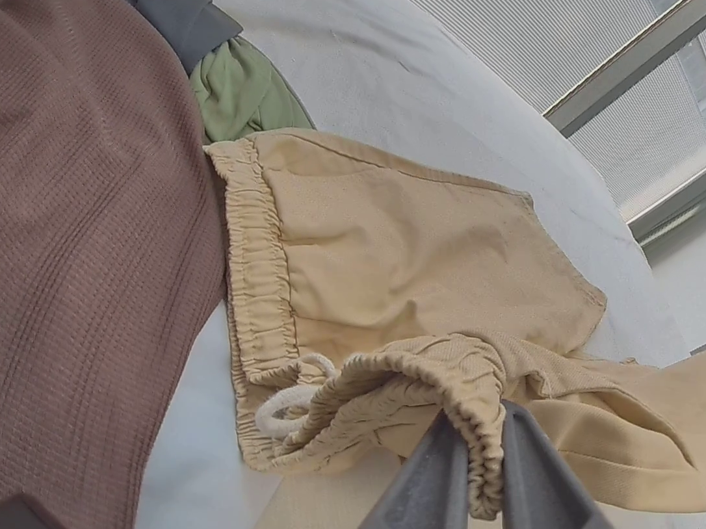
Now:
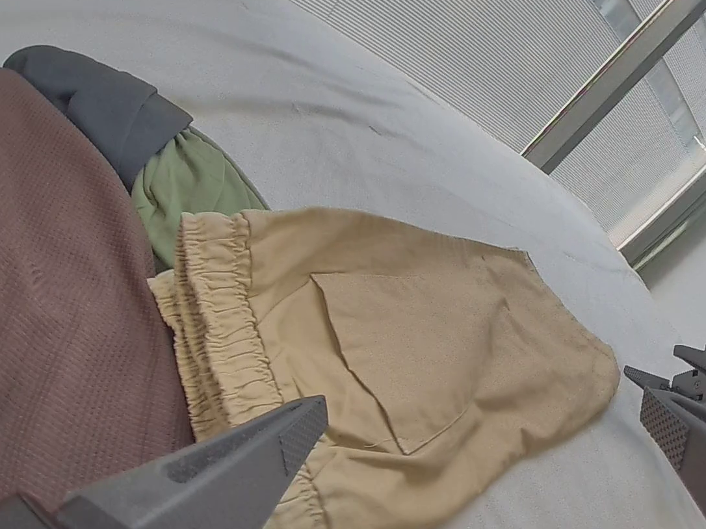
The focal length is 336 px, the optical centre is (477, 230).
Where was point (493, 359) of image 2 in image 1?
[491, 278]
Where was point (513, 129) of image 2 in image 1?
[537, 89]
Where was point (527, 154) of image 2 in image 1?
[548, 116]
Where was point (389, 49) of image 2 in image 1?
out of view
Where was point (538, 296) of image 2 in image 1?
[541, 240]
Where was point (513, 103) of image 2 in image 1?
[540, 63]
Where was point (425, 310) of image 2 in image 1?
[436, 221]
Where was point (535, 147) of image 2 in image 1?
[557, 110]
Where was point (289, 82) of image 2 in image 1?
[327, 12]
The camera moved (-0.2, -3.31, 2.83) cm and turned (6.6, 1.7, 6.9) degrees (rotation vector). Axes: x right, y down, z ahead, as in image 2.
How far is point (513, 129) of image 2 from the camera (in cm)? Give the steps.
Match in image 1: (537, 89)
Lens distortion: too large to triangulate
Estimated depth ≈ 146.8 cm
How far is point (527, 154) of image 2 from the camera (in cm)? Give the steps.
Match in image 1: (548, 116)
Lens distortion: small
Without the rotation = (548, 116) rotated by (-6.6, -1.7, -6.9) degrees = (524, 151)
Parallax in x = 524 - 527 = -3 px, too small to triangulate
Estimated depth ≈ 155.4 cm
